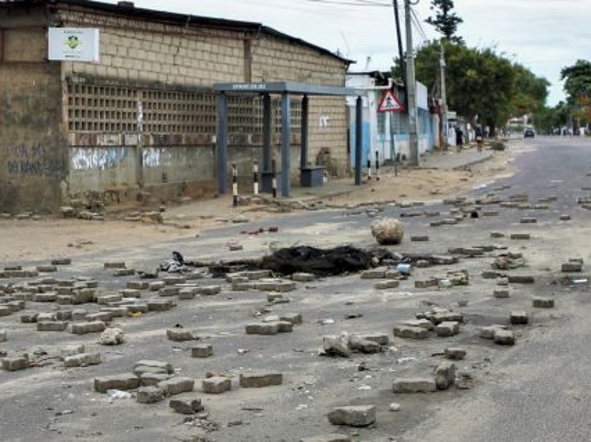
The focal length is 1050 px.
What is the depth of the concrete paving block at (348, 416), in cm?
532.8
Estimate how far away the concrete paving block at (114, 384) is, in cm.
616.0
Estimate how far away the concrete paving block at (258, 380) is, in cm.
618.0
